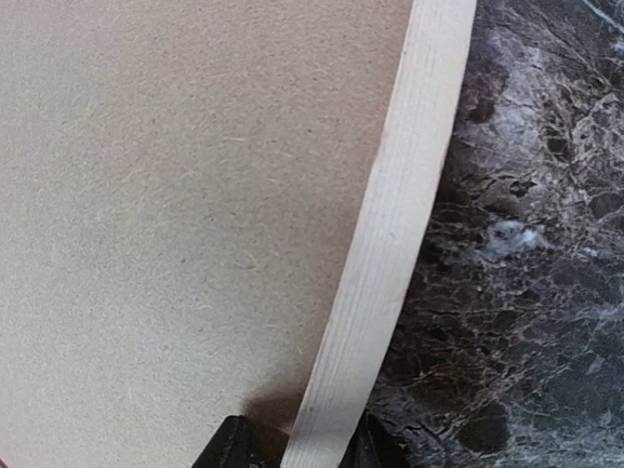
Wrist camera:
Q1. How far into the scene is the spot at pixel 600,85, counting from the camera? Measure in cm. A rough figure will do. Just the number.
A1. 8

Q2. What distance is the spot at pixel 310,200 from the camera at? Measure in cm. A rough figure will do. Just the number.
A2. 9

Q3. Looking at this photo, what's the depth of the spot at pixel 423,386? Measure in cm. A rough figure will do. Just the number.
A3. 9

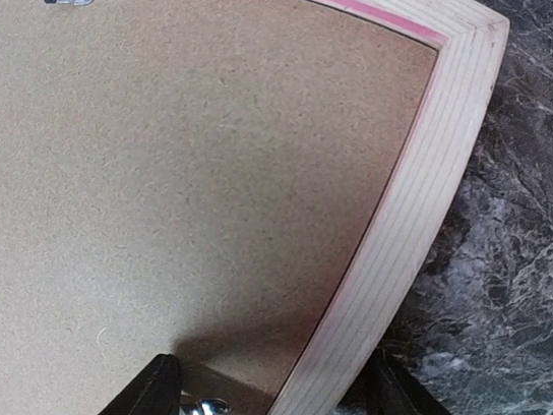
Q4. How far into the scene is the spot at pixel 279,230, counting from the camera? Measure in cm. A rough figure will do. Just the number.
A4. 10

Q5. What distance is the spot at pixel 311,248 from the camera at? Measure in cm. A rough figure will do. Just the number.
A5. 9

Q6. Looking at this photo, what's the depth of the spot at pixel 353,135? Measure in cm. A rough figure will do. Just the number.
A6. 9

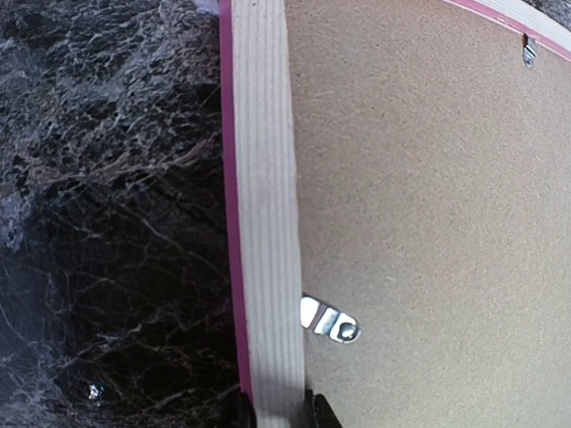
Q7. How far into the scene is the spot at pixel 442,91, counting from the camera? Measure in cm. A rough figure will do. Just the number.
A7. 11

Q8. What distance is the spot at pixel 436,357 from the camera at? Measure in cm. A rough figure will do. Just the number.
A8. 12

Q9. Looking at this photo, what's the depth of the spot at pixel 210,104? Measure in cm. A rough figure will do. Just the number.
A9. 9

